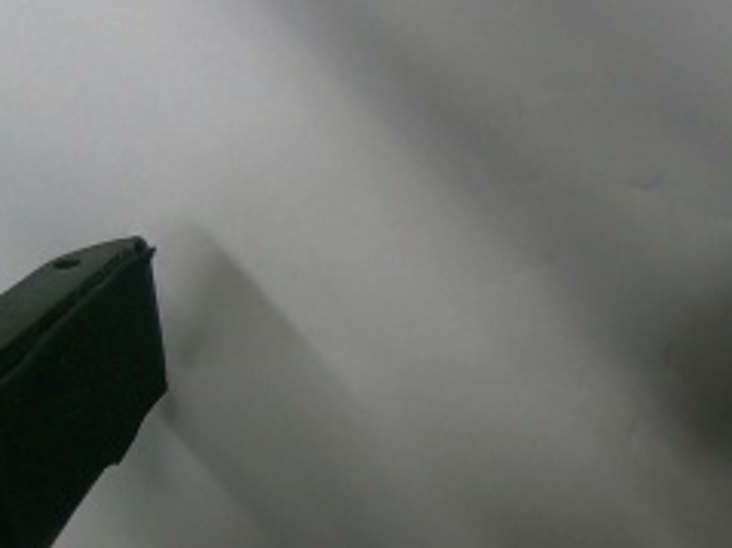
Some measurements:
**Depth reading at pixel (188,166) (cm)? Just the number.**
10.7

**how far away is pixel (611,221) from the camera in this shot
(in cm) Just the number.**
10.0

**Give the depth of pixel (421,261) relative to the camera. (in cm) Just the number.**
10.3

**Along the viewing direction, how far away is pixel (35,75) (cm)? Just the number.**
11.0

**How much distance lies between pixel (188,166) and pixel (513,4), point to point (cm)? Just the number.**
5.7

**How far is pixel (35,75) to pixel (626,169) (cm)? Just the number.**
9.5

